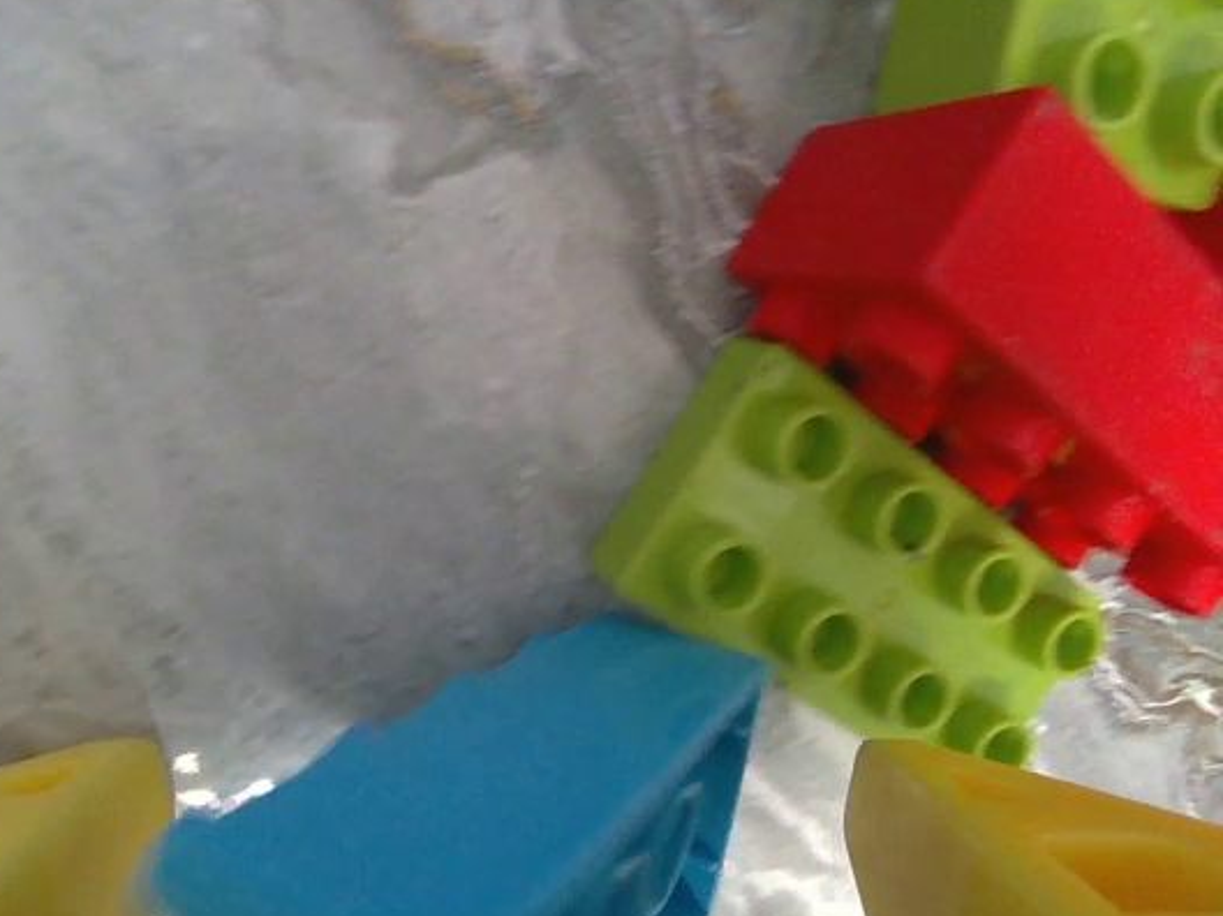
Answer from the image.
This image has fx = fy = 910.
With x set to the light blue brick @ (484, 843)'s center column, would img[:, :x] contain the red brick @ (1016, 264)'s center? no
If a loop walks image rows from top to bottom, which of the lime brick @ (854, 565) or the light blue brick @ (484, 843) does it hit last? the light blue brick
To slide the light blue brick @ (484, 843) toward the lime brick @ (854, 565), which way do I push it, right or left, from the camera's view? right
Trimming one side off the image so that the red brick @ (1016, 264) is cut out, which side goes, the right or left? right
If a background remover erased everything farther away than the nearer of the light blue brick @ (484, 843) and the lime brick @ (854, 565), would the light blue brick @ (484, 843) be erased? no
